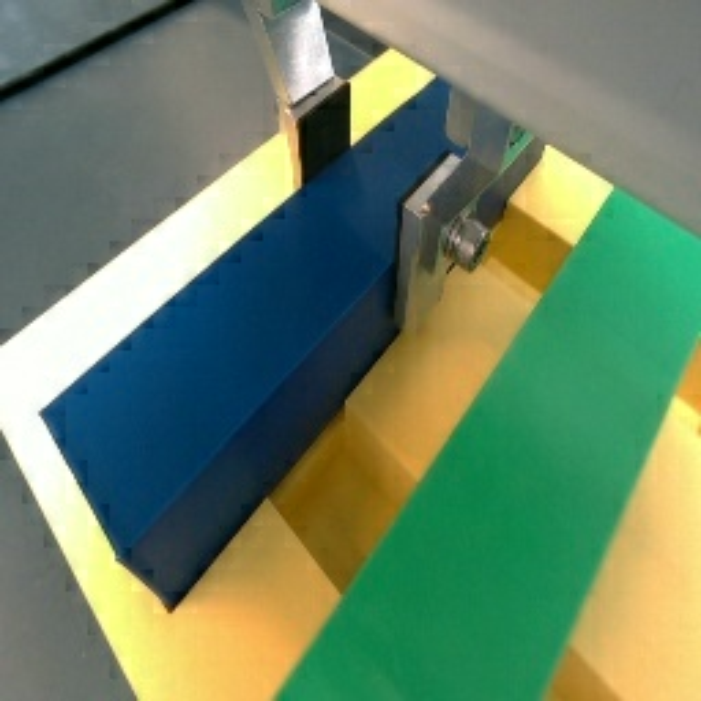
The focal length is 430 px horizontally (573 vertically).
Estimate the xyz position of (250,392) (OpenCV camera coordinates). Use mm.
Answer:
(-22, 8, 100)

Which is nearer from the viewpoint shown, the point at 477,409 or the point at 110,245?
the point at 477,409

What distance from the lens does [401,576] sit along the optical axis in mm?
88

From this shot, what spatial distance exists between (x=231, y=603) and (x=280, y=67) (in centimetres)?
11.4

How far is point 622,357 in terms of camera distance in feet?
0.369

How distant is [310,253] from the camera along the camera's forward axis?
0.397 feet

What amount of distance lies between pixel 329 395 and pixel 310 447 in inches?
0.66

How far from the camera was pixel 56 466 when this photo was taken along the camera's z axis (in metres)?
0.128

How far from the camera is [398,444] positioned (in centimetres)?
13.2

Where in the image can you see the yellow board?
[455, 412]

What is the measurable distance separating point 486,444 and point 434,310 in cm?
6.0

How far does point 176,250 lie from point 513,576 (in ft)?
0.474

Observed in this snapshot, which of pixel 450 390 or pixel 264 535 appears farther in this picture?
pixel 450 390

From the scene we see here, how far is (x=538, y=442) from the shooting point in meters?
0.102

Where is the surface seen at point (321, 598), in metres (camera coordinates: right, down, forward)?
(-0.006, 0.049, 0.112)

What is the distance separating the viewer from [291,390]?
0.107 meters

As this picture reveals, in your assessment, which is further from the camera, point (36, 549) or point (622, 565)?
point (36, 549)

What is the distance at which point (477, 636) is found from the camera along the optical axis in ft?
0.272

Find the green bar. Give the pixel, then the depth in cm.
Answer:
(521,466), 9.9 cm
